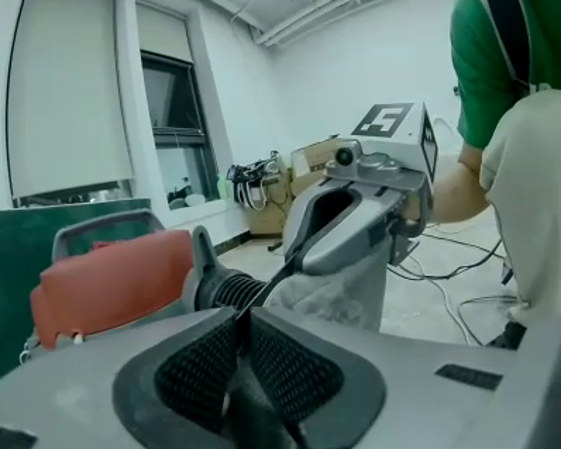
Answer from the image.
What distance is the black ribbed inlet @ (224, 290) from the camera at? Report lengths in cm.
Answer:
16.2cm
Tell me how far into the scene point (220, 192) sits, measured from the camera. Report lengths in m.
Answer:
1.821m
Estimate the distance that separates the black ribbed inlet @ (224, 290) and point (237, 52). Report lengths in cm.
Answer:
281.2cm
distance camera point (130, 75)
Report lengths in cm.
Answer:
102.3cm
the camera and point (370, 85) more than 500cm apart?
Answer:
No
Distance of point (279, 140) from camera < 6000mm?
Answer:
Yes
